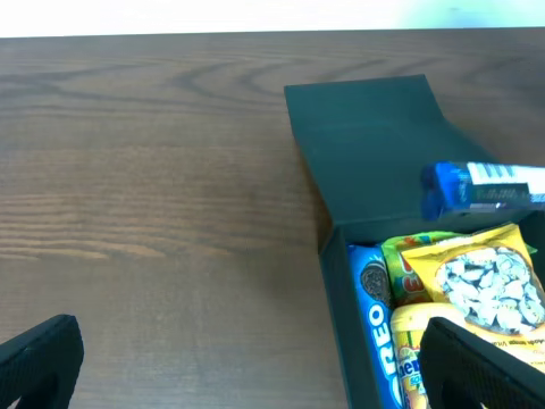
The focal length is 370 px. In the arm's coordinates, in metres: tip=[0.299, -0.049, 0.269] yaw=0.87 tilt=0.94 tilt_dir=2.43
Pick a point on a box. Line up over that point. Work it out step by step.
Box: pixel (372, 130)
Spot straight below the gripper: (240, 381)
Offset right in the picture ≈ 0.164 m
Offset up in the picture ≈ 0.290 m
Picture right, in the arm's axes = (cos(yaw), sin(yaw)) = (cos(0.87), sin(0.87)) = (0.645, 0.764)
Picture up, in the arm's axes = (-sin(yaw), cos(yaw)) = (-0.764, 0.645)
Move = offset right * picture right + offset up * picture up = 0.164 * (0.645, 0.764) + 0.290 * (-0.764, 0.645) = (-0.116, 0.312) m
Target = tip + move = (0.299, -0.049) + (-0.116, 0.312) = (0.183, 0.263) m
Length of the move = sqrt((-0.116)^2 + 0.312^2) = 0.333 m
Lined up already (within 0.02 m)? 0.333 >= 0.02, so no
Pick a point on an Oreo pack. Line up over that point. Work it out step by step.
Oreo pack: pixel (367, 263)
Spot straight below the gripper: (240, 381)
Offset right in the picture ≈ 0.117 m
Offset up in the picture ≈ 0.100 m
Picture right, in the arm's axes = (cos(yaw), sin(yaw)) = (cos(0.87), sin(0.87)) = (0.645, 0.764)
Picture up, in the arm's axes = (-sin(yaw), cos(yaw)) = (-0.764, 0.645)
Move = offset right * picture right + offset up * picture up = 0.117 * (0.645, 0.764) + 0.100 * (-0.764, 0.645) = (-0.001, 0.154) m
Target = tip + move = (0.299, -0.049) + (-0.001, 0.154) = (0.298, 0.105) m
Length of the move = sqrt((-0.001)^2 + 0.154^2) = 0.154 m
Lined up already (within 0.02 m)? 0.154 >= 0.02, so no
